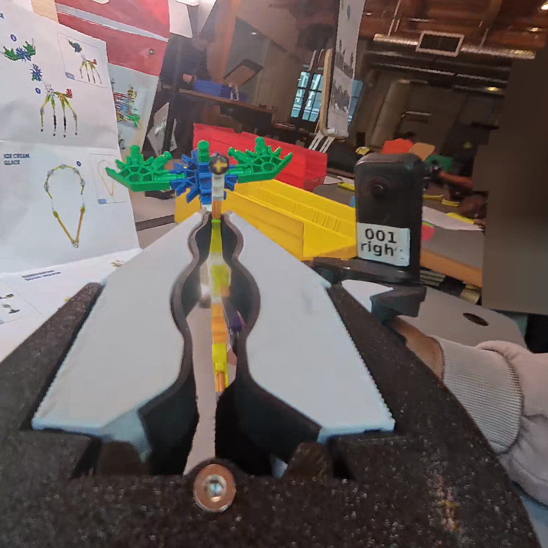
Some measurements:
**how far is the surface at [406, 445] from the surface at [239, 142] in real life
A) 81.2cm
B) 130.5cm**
A

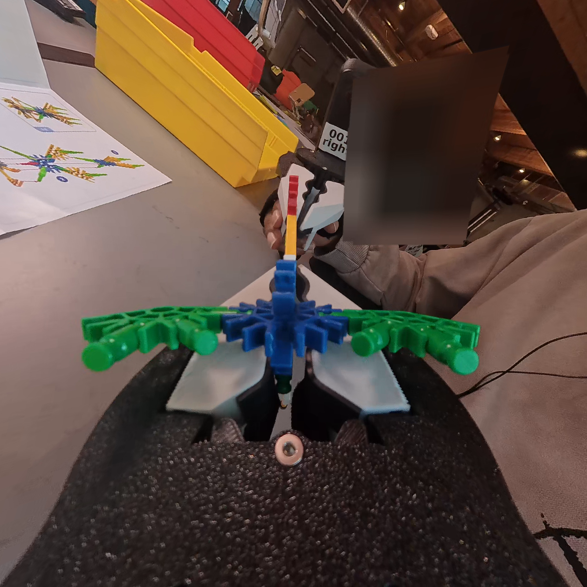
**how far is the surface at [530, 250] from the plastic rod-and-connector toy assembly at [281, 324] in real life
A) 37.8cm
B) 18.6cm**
A

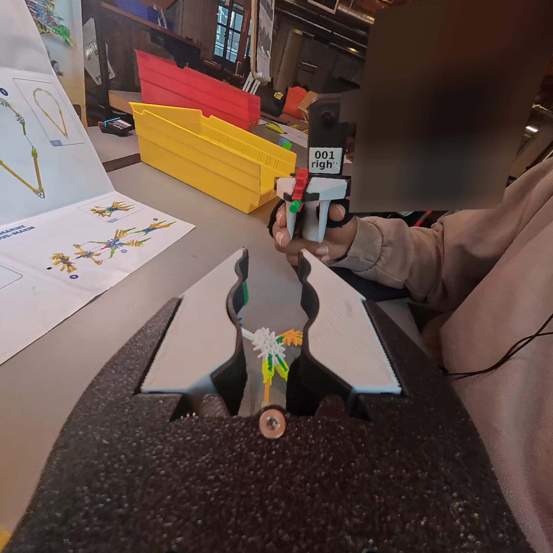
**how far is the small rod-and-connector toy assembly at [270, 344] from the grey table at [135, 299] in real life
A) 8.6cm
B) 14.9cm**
B

